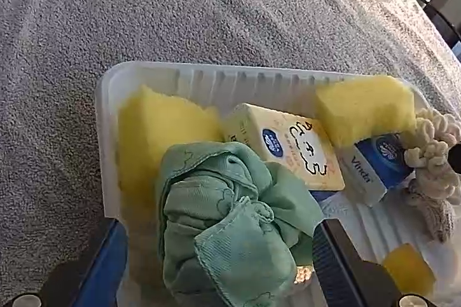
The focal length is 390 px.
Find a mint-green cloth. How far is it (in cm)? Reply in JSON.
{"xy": [236, 219], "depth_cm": 13.7}
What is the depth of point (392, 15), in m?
0.459
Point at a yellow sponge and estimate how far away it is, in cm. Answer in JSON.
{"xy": [356, 110], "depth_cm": 25.0}
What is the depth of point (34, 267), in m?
0.177
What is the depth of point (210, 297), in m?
0.133
